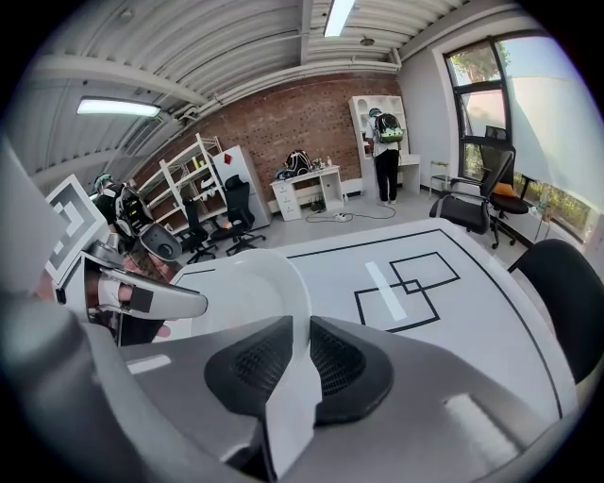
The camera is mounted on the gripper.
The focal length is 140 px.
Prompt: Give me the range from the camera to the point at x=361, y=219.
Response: Looks like 1974 mm.

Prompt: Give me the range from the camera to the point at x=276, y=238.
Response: Looks like 2204 mm.

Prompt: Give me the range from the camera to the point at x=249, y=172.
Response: Looks like 2134 mm.

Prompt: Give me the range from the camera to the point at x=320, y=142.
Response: Looks like 2368 mm.

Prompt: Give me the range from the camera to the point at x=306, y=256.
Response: Looks like 290 mm.

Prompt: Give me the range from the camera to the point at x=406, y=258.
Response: Looks like 211 mm.

